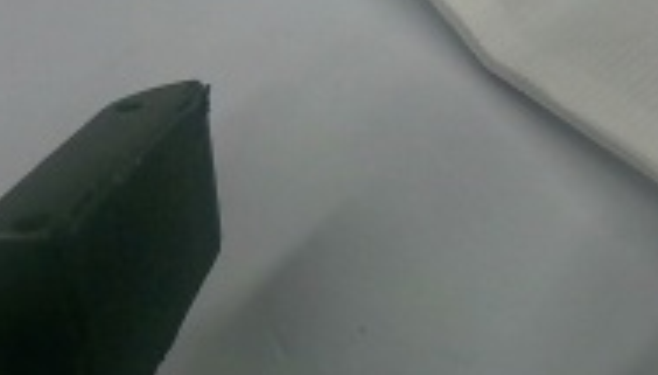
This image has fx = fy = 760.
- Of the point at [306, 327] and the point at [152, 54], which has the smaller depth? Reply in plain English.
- I'd say the point at [306, 327].
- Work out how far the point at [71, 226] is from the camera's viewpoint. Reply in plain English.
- 7.4 centimeters, roughly.
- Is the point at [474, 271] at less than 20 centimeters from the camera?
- yes
